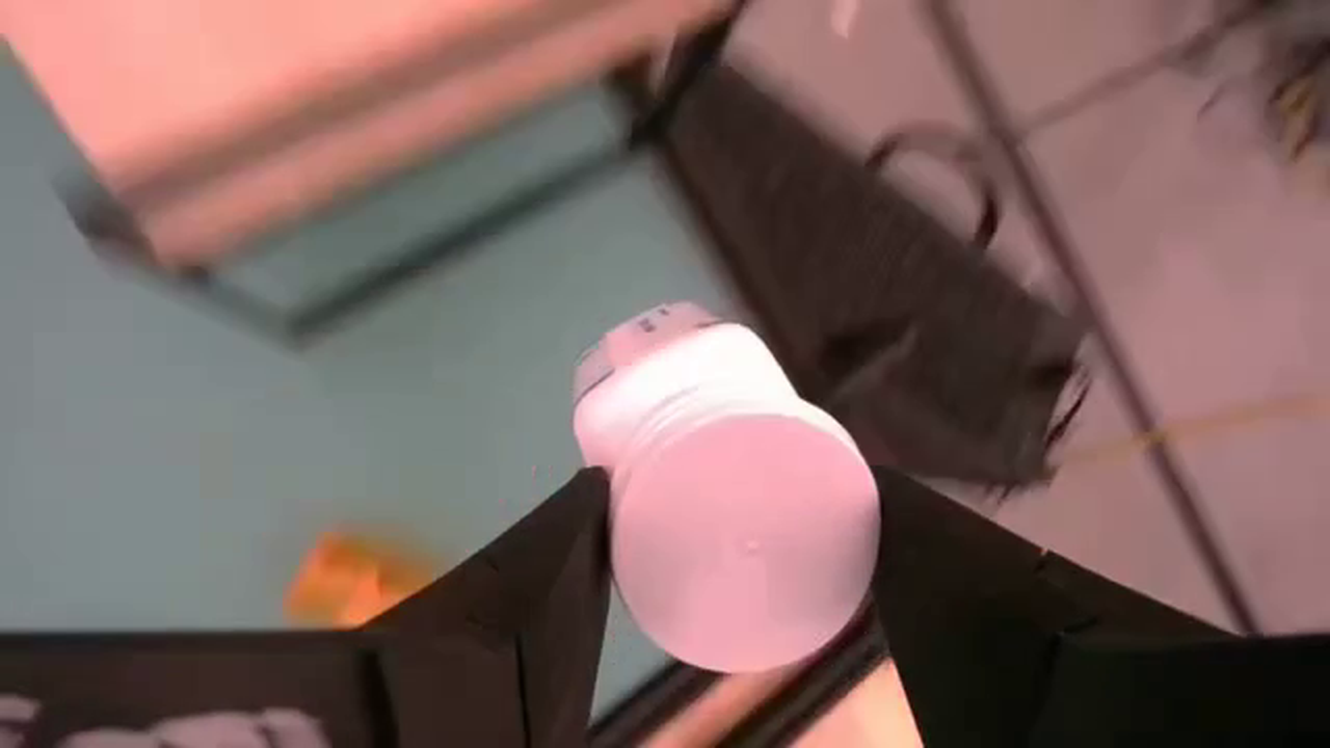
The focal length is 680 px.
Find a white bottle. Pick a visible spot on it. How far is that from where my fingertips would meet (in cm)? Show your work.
Where the fingertips would meet: pixel (731, 494), depth ≈ 10.9 cm
White bottle: pixel (724, 483), depth ≈ 8.9 cm
Forward = object depth - fingertip depth = 8.9 - 10.9 = -2.0 cm
Right of the fingertips ≈ -0.3 cm
Down from the fingertips ≈ -0.5 cm
Total distance = sqrt(forward^2 + right^2 + down^2) = sqrt((-2.0)^2 + (-0.3)^2 + (-0.5)^2) = 2.1 cm
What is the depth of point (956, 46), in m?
1.514
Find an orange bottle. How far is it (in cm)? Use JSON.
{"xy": [348, 578], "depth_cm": 28.6}
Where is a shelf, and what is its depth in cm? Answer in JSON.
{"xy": [312, 115], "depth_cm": 18.6}
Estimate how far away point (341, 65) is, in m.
0.189
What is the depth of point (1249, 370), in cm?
172.2
